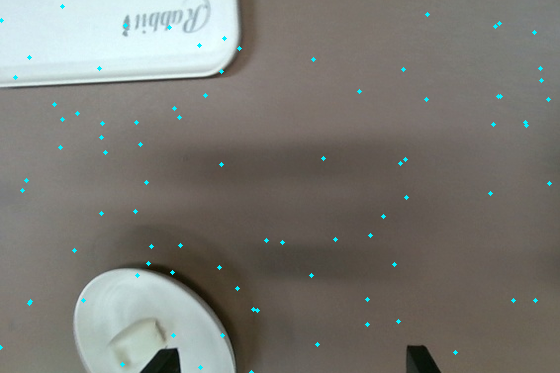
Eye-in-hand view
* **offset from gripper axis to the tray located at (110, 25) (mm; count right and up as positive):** -167, +202
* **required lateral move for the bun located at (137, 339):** left
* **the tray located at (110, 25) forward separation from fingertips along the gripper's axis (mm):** 188
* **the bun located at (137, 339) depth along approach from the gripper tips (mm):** 254
